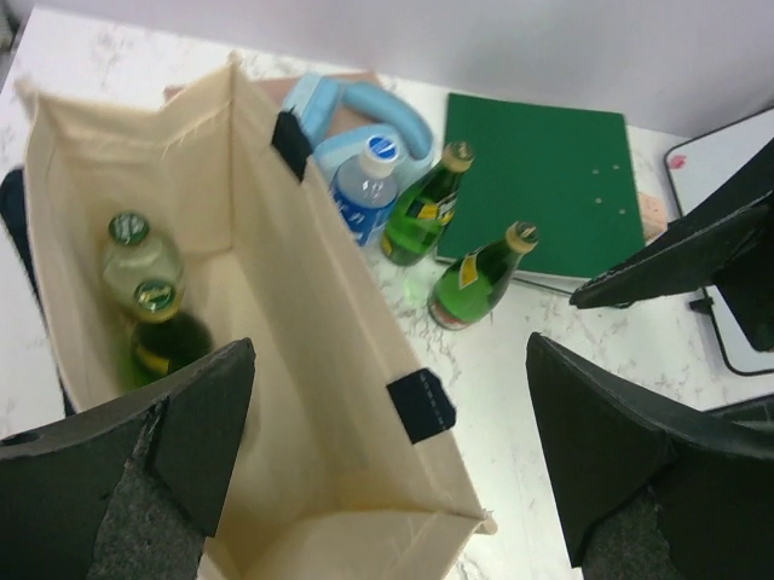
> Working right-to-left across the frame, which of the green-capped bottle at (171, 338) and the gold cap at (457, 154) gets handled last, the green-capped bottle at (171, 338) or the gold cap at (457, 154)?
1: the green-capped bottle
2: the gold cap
1
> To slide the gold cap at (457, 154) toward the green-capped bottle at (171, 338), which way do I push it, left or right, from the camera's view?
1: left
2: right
1
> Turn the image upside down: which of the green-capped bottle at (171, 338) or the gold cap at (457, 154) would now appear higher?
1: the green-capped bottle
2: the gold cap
1
